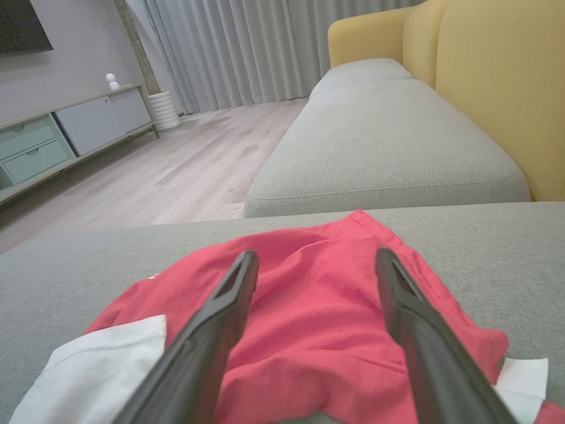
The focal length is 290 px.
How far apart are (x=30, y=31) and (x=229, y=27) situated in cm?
186.3

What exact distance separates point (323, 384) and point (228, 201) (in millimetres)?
1286

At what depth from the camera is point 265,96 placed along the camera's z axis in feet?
12.019

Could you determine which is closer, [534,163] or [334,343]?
[334,343]

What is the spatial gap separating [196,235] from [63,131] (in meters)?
2.241

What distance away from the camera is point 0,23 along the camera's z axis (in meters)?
2.013

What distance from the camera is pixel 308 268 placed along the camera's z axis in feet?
0.877

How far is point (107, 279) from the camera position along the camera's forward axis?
1.192 feet

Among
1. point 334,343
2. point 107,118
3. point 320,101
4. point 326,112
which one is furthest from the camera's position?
point 107,118

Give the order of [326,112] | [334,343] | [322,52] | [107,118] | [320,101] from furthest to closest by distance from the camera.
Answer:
[322,52] → [107,118] → [320,101] → [326,112] → [334,343]

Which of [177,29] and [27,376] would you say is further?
[177,29]

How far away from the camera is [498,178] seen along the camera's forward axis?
1.547 ft

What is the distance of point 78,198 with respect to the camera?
1925 mm

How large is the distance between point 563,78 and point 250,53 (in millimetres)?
3539

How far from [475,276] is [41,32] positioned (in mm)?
3107

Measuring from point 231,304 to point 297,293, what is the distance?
0.570 ft

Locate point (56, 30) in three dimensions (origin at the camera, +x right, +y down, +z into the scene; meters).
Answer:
(-1.763, -1.412, 2.453)

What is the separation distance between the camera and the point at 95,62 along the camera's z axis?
9.124 ft

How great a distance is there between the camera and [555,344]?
0.564 ft

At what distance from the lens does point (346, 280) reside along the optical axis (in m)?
0.237

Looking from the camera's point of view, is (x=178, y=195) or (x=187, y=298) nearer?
(x=187, y=298)

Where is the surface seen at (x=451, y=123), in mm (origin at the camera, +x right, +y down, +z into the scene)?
(407, -214, 674)

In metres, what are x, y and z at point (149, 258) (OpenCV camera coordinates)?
(-0.172, 0.061, 0.390)
